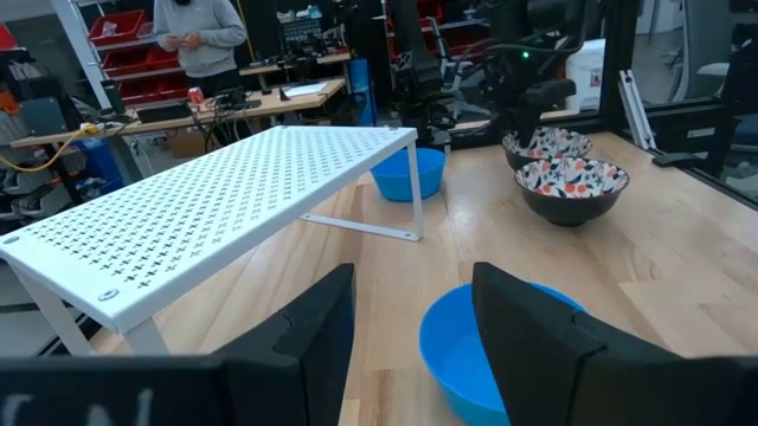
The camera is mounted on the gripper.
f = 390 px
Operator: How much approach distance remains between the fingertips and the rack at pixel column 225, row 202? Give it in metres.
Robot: about 0.191 meters
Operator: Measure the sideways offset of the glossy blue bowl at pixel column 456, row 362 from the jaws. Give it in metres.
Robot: 0.046 meters right
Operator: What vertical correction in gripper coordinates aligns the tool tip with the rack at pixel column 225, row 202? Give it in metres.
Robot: 0.038 meters down
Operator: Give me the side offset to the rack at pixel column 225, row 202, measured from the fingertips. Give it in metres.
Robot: 0.135 meters left
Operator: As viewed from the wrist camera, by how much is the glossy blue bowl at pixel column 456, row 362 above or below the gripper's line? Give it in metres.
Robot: 0.148 meters down
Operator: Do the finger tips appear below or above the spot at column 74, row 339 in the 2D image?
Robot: above
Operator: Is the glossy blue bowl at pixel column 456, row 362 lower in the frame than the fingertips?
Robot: yes
